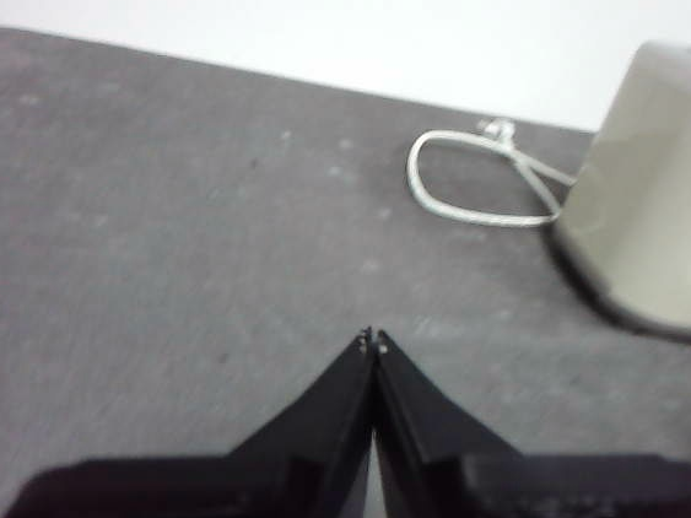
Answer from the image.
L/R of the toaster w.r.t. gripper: right
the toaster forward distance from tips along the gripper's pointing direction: 23.5 cm
